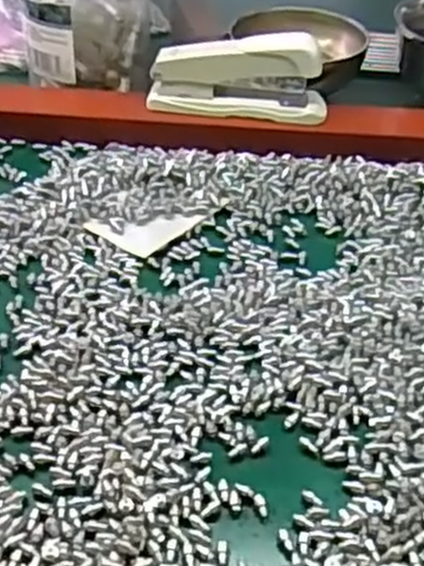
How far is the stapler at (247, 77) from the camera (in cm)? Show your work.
Endpoints: (146, 96), (328, 113)
Physical size ≈ 12.8 cm
Size in pixels = √((328 - 146)² + (113 - 96)²) = 183 px
Focal length ≈ 770 px
Depth = focal length × physical size / size in pixels = 770 × 12.8 / 183 = 53.9 cm
